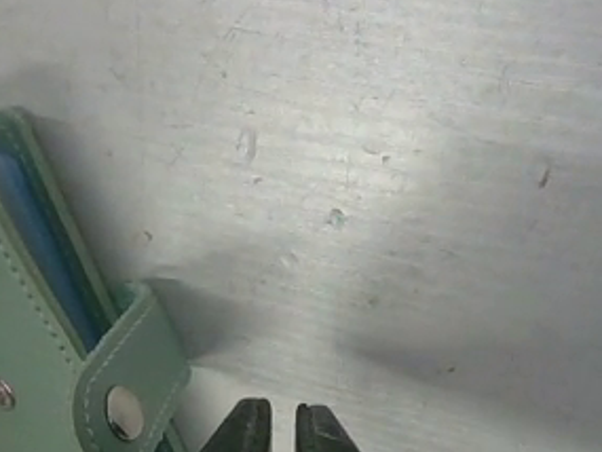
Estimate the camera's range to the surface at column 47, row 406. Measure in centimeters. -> Looks like 17 centimeters.
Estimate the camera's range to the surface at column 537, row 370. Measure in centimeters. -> Looks like 15 centimeters.
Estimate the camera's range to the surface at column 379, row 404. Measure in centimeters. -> Looks like 17 centimeters.
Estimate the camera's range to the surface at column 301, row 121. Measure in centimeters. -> Looks like 15 centimeters.
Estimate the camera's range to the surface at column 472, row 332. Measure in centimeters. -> Looks like 15 centimeters.
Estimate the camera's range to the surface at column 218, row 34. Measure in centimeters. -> Looks like 15 centimeters.
